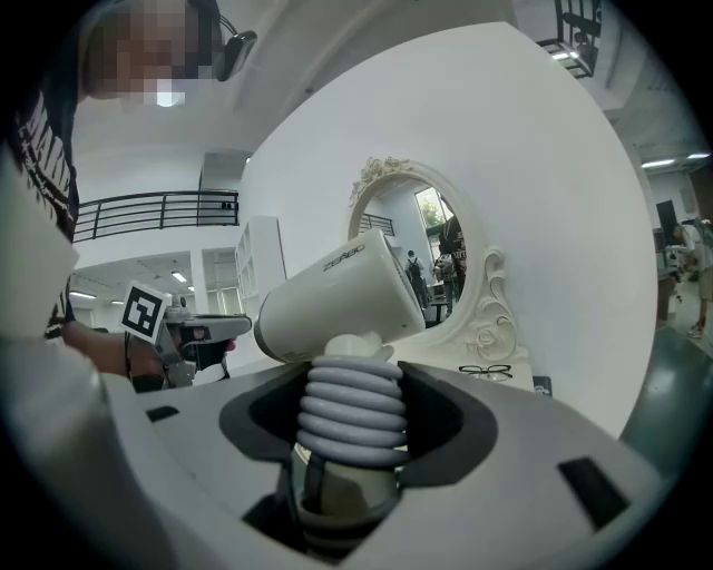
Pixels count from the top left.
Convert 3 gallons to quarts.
12 quarts
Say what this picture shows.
A fisheye view of a gripper holding a hair dryer near a decorative mirror in a large white room, with a person on the left.
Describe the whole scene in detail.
A gripper holds a pale hair dryer with a coiled grey cord around its handle, in front of a white wall and an ornate framed mirror. A pair of dark-framed glasses rests on a white surface below the mirror, and a person on the left has a device with a black-and-white square marker beside their hand. The background shows a bright indoor space with a black railing and, on the right, another person.
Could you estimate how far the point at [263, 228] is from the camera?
128.3 cm
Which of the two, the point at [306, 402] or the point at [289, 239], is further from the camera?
the point at [289, 239]
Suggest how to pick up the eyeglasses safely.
Gently by the frame, avoiding the lenses.
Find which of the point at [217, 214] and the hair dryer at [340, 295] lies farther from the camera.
the point at [217, 214]
